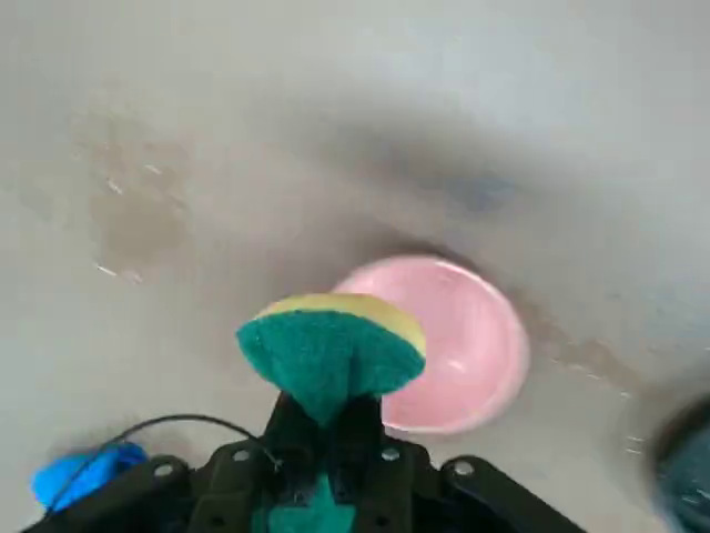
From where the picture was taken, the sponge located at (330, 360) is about 13.0 centimetres away.
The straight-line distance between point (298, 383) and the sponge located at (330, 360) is 1.2 centimetres.
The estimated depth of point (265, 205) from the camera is 33.1 centimetres.
